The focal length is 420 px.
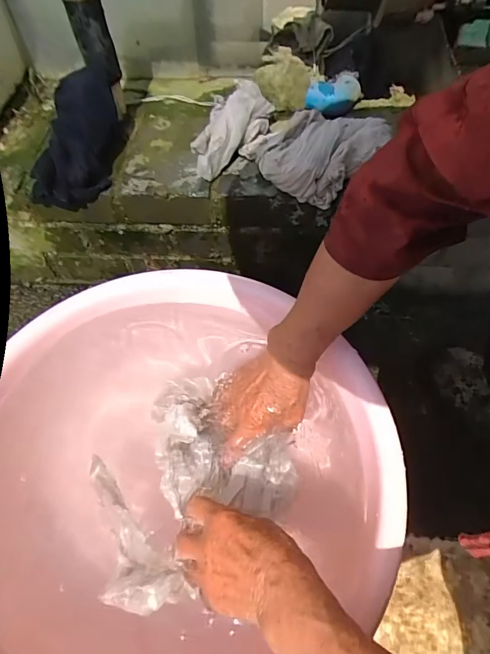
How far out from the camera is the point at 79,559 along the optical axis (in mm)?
421

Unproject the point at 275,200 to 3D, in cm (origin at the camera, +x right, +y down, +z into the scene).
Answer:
(3.8, -15.4, 50.6)

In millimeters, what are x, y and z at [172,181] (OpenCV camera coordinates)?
(-91, -184, 524)

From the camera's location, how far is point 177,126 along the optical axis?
58.4cm

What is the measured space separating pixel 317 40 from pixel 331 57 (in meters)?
0.033

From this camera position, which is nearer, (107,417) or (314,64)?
(107,417)

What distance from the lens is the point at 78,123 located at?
495 millimetres

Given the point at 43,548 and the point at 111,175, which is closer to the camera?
the point at 43,548

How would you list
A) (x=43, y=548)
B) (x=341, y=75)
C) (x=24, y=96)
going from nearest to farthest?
(x=43, y=548)
(x=341, y=75)
(x=24, y=96)

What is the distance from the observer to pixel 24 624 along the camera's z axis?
362mm

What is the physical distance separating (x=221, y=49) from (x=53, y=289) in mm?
470

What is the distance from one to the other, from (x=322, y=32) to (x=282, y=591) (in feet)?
2.179

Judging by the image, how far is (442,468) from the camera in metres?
0.534

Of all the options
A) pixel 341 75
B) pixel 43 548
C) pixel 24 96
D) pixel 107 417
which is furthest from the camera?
pixel 24 96

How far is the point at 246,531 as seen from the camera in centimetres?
33.8

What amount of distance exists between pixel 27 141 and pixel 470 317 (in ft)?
2.253

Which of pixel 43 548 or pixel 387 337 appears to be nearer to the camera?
pixel 43 548

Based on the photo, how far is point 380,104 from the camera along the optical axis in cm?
59.9

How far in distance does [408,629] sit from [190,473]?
289 mm

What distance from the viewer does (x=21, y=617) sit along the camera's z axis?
14.39 inches

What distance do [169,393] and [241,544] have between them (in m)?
0.198

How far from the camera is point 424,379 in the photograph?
1.916 ft

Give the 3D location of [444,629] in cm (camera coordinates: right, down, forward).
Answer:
(21.2, 32.3, 44.3)
